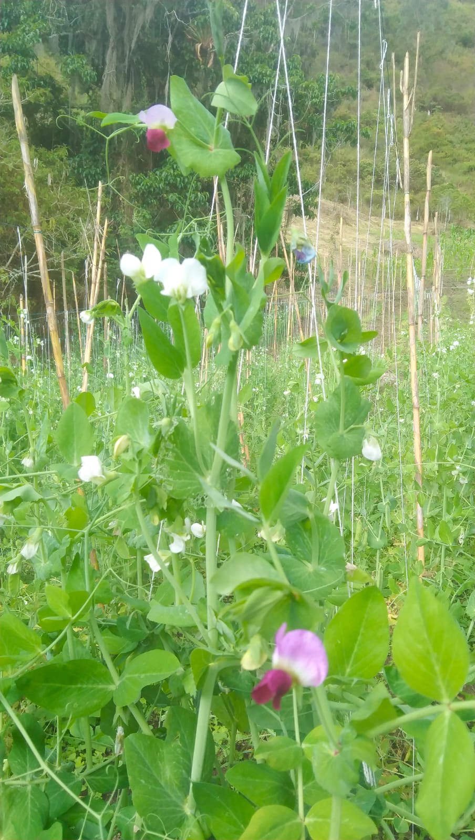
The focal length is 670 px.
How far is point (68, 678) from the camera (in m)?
0.410
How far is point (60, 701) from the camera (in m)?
0.405
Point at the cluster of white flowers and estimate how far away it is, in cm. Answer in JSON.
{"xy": [166, 273], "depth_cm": 34.9}
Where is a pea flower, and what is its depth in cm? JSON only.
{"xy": [292, 665], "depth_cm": 26.7}
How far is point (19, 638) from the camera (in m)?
0.422
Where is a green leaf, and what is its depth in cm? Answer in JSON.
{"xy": [430, 646], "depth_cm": 27.8}
